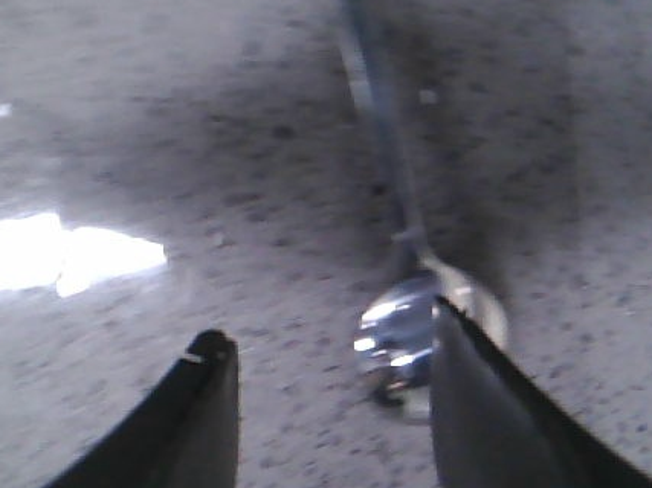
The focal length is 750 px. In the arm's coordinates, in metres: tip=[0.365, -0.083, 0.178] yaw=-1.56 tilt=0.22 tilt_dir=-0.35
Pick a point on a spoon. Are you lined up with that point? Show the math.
Spoon: pixel (396, 331)
Spot straight below the gripper: (319, 268)
Gap right in the image ≈ 0.018 m
Gap up in the image ≈ -0.017 m
Image right, in the arm's axes = (cos(yaw), sin(yaw)) = (cos(-1.56), sin(-1.56)) = (0.011, -1.000)
Image up, in the arm's axes = (-sin(yaw), cos(yaw)) = (1.000, 0.011)
Move = gap right · image right + gap up · image up = 0.018 · (0.011, -1.000) + (-0.017) · (1.000, 0.011) = (-0.017, -0.018) m
New position = tip + move = (0.365, -0.083) + (-0.017, -0.018) = (0.348, -0.101) m
Length of the move = √((-0.017)² + (-0.018)²) = 0.025 m
Lined up (within 0.02 m)? 0.025 ≥ 0.02, so no
